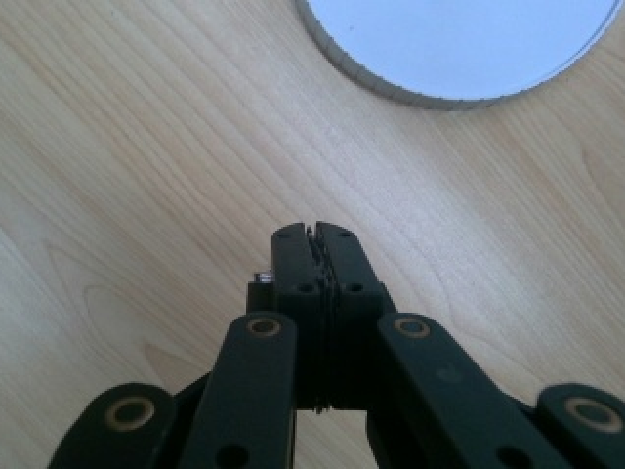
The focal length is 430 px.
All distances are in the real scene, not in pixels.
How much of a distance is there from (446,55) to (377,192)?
0.239 ft

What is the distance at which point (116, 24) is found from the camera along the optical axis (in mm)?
205

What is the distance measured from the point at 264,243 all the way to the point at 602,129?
0.600 feet

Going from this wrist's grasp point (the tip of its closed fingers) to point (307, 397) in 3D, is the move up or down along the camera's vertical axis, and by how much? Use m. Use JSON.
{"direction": "down", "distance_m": 0.025}

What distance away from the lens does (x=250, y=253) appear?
215 mm

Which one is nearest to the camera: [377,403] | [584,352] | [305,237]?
[377,403]

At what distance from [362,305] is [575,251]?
0.195 m

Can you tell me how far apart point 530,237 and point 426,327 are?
0.179 m

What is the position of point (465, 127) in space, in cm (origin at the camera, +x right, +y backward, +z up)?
(7.7, -22.3, 5.4)

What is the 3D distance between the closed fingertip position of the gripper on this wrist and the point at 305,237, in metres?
0.007

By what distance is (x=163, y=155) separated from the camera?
0.209 m

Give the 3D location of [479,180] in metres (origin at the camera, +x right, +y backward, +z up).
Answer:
(0.085, -0.225, 0.027)

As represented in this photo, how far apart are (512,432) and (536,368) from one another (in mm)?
208

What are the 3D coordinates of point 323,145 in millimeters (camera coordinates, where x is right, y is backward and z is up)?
(5, -217, 45)

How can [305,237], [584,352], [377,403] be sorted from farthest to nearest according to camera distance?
[584,352]
[305,237]
[377,403]

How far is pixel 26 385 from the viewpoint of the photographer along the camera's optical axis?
20.5cm

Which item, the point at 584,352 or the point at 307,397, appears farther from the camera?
the point at 584,352

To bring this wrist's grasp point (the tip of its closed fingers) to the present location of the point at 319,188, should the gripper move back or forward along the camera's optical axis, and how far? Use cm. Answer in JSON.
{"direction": "forward", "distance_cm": 10.4}

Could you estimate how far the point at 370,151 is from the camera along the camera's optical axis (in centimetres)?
21.9

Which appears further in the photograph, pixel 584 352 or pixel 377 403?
pixel 584 352

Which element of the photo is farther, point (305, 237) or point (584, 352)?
point (584, 352)

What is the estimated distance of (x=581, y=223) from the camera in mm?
230

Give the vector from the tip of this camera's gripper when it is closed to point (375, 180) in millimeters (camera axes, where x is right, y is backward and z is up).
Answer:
(33, -107, 34)

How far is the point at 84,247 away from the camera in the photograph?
8.12 inches

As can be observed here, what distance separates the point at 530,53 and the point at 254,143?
14.0cm

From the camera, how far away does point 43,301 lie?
20.5cm

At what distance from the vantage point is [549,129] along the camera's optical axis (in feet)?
0.747
